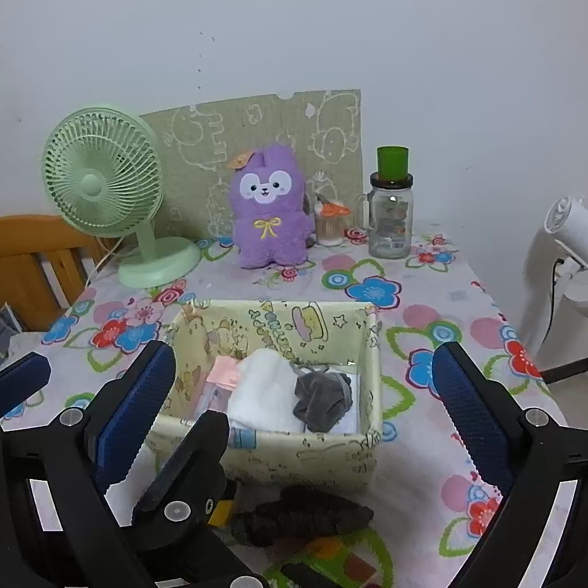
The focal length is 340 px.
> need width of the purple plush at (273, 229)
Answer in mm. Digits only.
122
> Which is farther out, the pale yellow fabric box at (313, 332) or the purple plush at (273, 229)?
purple plush
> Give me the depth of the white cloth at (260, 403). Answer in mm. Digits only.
278
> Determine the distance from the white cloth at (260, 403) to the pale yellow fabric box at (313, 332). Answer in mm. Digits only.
88
